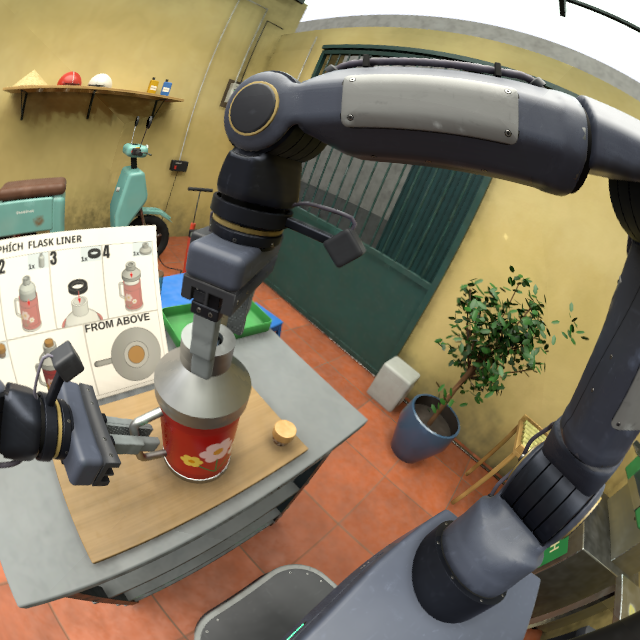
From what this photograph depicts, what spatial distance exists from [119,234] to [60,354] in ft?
1.09

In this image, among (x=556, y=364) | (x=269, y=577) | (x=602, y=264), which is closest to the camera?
(x=269, y=577)

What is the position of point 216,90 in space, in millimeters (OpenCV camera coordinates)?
(-1027, -2277, 2114)

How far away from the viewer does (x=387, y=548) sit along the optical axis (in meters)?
0.32

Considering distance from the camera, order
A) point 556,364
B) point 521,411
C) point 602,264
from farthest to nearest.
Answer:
point 521,411
point 556,364
point 602,264

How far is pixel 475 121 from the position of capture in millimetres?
114

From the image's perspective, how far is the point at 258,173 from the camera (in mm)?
180

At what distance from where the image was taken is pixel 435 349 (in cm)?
177.8

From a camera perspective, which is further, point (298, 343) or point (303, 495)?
point (298, 343)

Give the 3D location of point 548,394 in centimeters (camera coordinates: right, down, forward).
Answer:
(135.8, 44.3, 130.8)

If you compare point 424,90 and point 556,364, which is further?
point 556,364

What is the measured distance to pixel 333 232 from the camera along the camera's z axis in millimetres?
2064

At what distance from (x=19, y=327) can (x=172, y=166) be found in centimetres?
270.5

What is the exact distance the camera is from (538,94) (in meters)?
0.09

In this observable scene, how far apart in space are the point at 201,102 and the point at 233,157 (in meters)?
2.99

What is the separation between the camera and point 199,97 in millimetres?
2055

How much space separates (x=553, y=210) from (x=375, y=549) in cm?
190.8

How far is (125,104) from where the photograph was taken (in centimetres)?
161.8

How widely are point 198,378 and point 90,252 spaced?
334 mm

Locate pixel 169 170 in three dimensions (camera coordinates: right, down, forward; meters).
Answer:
(-1.506, -1.496, 2.362)

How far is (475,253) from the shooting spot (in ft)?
4.93

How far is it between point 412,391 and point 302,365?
1459 millimetres

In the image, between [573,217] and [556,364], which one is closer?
[573,217]
